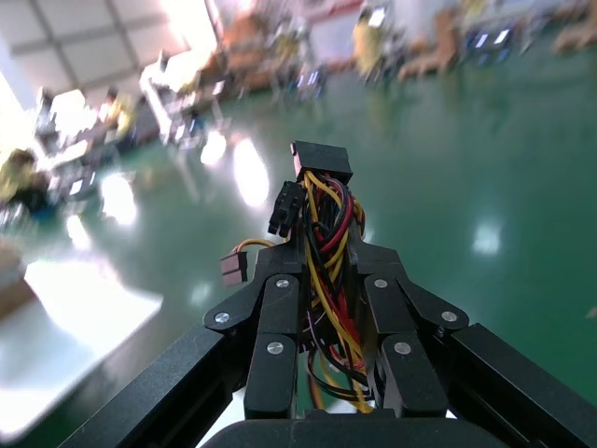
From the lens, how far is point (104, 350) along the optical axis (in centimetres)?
135.8

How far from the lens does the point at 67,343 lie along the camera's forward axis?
145.7 centimetres

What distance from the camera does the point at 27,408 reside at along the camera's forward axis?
4.001ft

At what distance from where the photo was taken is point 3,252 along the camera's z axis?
176.8 cm

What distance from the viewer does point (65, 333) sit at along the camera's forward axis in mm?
1529

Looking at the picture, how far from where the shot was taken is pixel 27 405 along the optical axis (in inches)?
48.49
